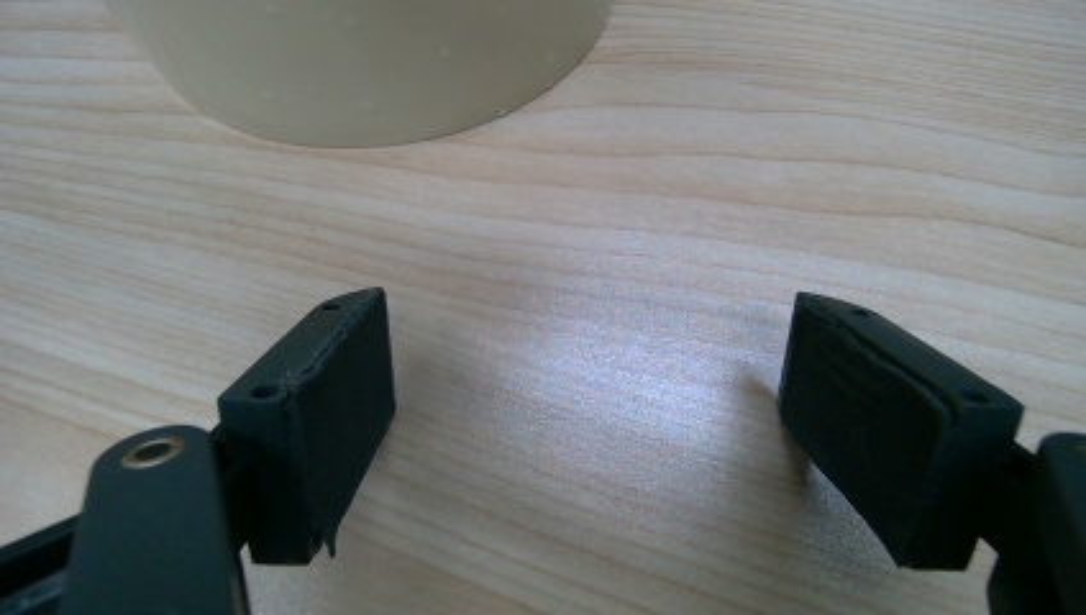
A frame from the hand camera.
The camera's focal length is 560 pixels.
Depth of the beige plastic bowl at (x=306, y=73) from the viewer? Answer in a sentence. It's roughly 0.113 metres from the lens.
